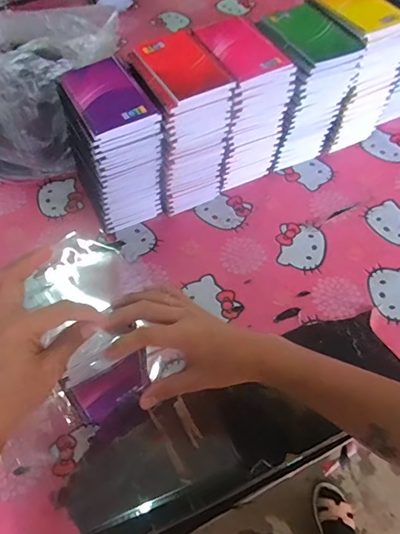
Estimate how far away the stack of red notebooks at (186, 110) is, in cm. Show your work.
Endpoints: (171, 33), (214, 198)
Actual size ≈ 24.8 cm
Size in the image = √((214 − 171)² + (198 − 33)²) = 171 px
Focal length ≈ 440 px
Distance = focal length × actual size ÷ size in the image = 440 × 24.8 ÷ 171 = 63.8 cm
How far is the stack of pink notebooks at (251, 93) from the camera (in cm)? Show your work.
Endpoints: (231, 17), (259, 177)
Actual size ≈ 24.5 cm
Size in the image = √((259 − 231)² + (177 − 17)²) = 162 px
Distance = focal length × actual size ÷ size in the image = 440 × 24.5 ÷ 162 = 66.5 cm
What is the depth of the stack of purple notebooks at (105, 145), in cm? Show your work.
Endpoints: (98, 61), (140, 222)
Actual size ≈ 23.7 cm
Size in the image = √((140 − 98)² + (222 − 61)²) = 166 px
Distance = focal length × actual size ÷ size in the image = 440 × 23.7 ÷ 166 = 62.8 cm
